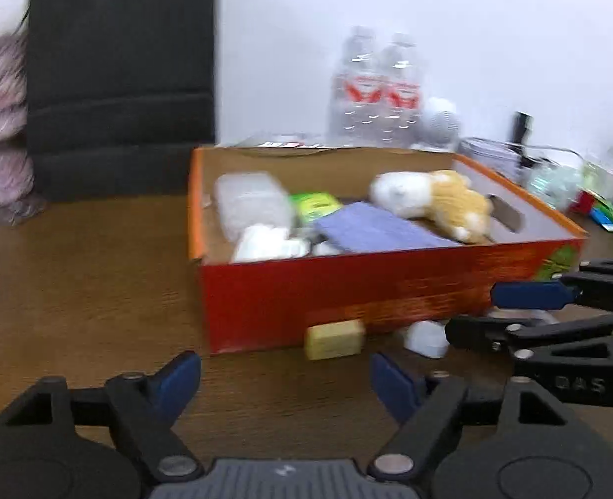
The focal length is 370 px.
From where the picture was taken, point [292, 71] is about 496mm away.
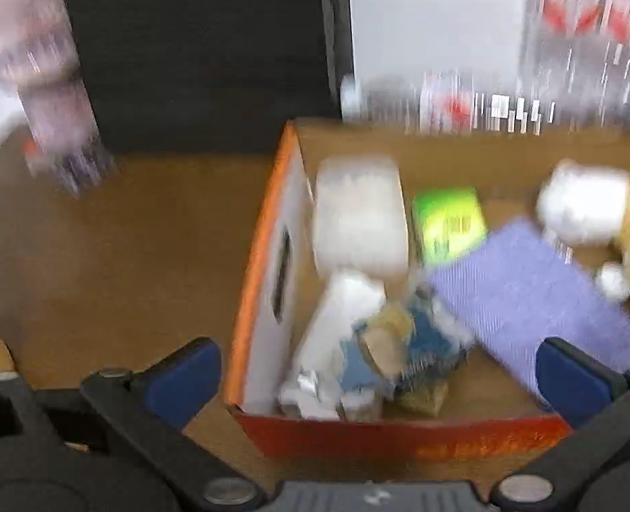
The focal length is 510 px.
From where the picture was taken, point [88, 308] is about 360mm away.
